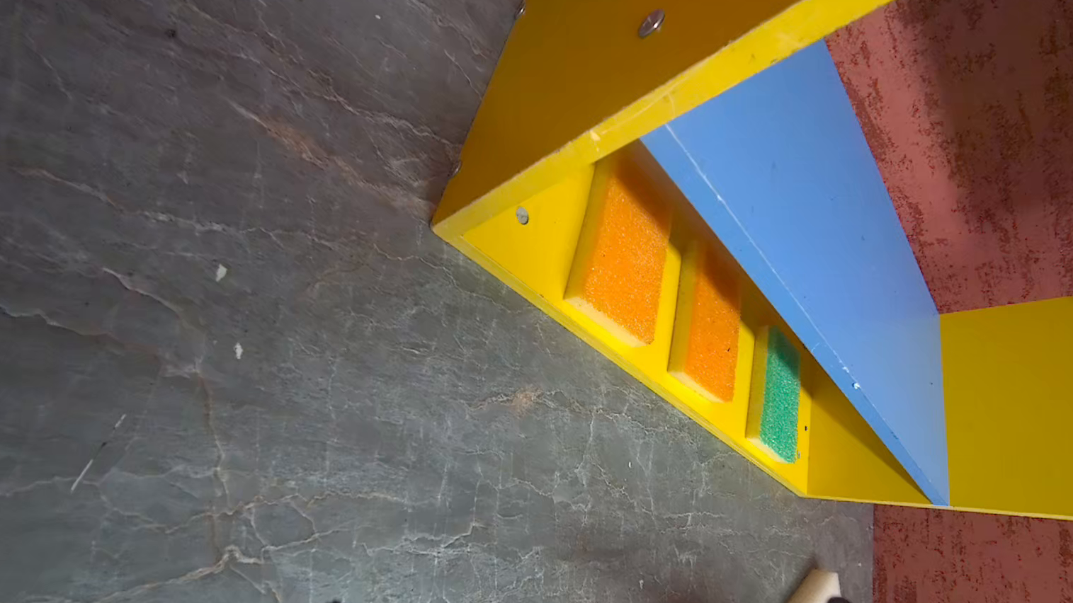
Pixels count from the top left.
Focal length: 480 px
### Give me the longest visible dimension of the orange sponge at pixel (x=614, y=286). Give it in centimetres.
11.6 cm.

### Does the green-topped sponge at pixel (x=775, y=389) or the orange sponge at pixel (x=614, y=286) sit farther from the camera?
The green-topped sponge.

